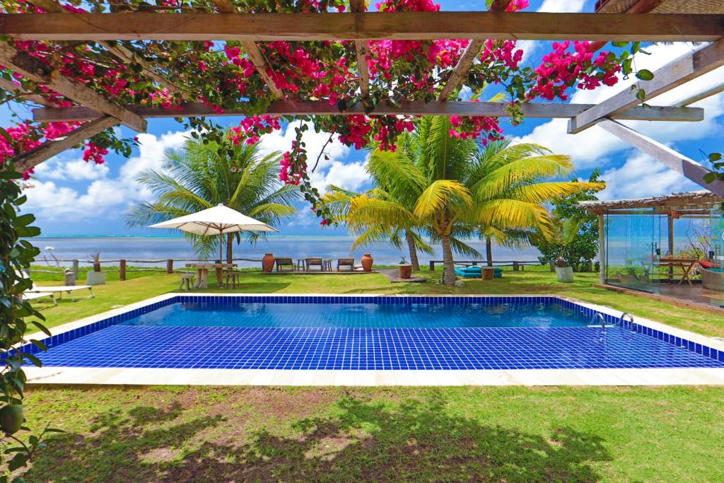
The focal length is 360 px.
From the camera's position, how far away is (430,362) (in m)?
4.70

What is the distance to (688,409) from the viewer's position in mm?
3068

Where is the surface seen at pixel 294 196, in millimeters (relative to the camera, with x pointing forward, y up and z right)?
(15875, 1991, -2971)

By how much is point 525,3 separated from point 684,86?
1.84 metres

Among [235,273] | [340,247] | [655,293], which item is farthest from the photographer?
[340,247]

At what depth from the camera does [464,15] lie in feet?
5.85

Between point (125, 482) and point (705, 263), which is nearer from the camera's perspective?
point (125, 482)

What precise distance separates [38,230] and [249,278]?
12.8 m

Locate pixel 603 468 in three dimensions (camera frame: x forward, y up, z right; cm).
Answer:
(227, -143, 152)

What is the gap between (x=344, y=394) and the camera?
11.0 feet

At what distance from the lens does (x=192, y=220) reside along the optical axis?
9898mm

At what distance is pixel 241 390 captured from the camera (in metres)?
3.47

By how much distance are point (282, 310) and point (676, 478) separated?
22.6 ft

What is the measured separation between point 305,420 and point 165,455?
984 mm

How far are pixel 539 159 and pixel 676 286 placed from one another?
576 cm

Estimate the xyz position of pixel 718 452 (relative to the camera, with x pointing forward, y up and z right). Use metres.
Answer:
(2.46, -1.44, 2.43)

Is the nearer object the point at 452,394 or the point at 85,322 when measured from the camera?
the point at 452,394

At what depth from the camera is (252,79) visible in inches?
108

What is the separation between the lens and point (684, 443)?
2.56 meters

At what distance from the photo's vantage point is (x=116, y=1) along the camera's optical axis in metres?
2.09

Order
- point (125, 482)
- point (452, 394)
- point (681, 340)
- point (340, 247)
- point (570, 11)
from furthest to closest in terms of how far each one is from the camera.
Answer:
point (340, 247) → point (681, 340) → point (452, 394) → point (125, 482) → point (570, 11)

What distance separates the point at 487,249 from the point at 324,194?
28.8 feet

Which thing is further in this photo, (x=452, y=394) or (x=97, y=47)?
(x=452, y=394)
